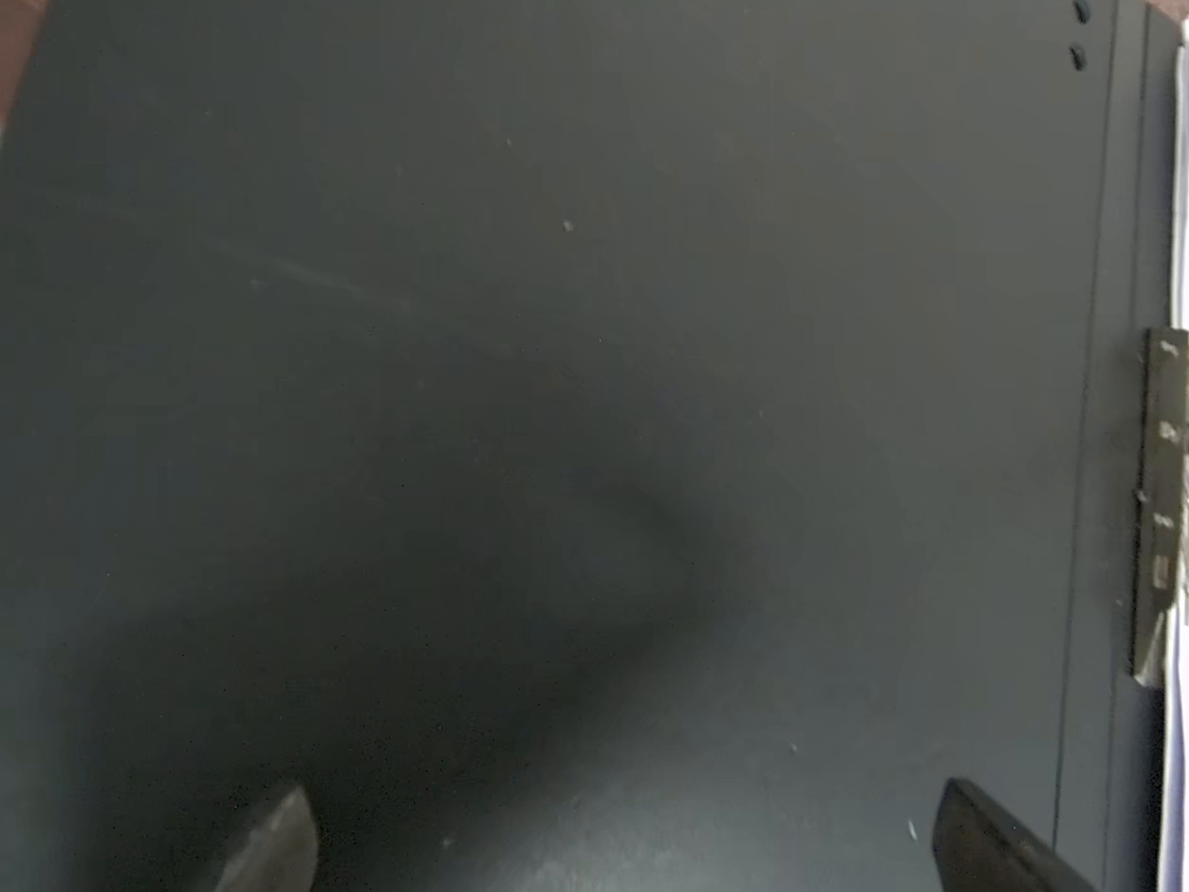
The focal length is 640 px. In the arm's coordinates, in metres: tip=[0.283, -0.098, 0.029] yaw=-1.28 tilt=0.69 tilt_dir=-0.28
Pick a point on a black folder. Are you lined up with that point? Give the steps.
Black folder: pixel (518, 448)
Where the gripper would land, going straight down: (564, 774)
Error right in the image ≈ -0.010 m
Error up in the image ≈ 0.054 m
Image right, in the arm's axes = (cos(yaw), sin(yaw)) = (cos(-1.28), sin(-1.28)) = (0.287, -0.958)
Image up, in the arm's axes = (-sin(yaw), cos(yaw)) = (0.958, 0.287)
Move = error right · image right + error up · image up = -0.010 · (0.287, -0.958) + 0.054 · (0.958, 0.287) = (0.049, 0.025) m
Goal = tip + move = (0.283, -0.098) + (0.049, 0.025) = (0.332, -0.073) m
Length of the move = √(0.049² + 0.025²) = 0.055 m
Lined up (within 0.02 m)? 0.055 ≥ 0.02, so no
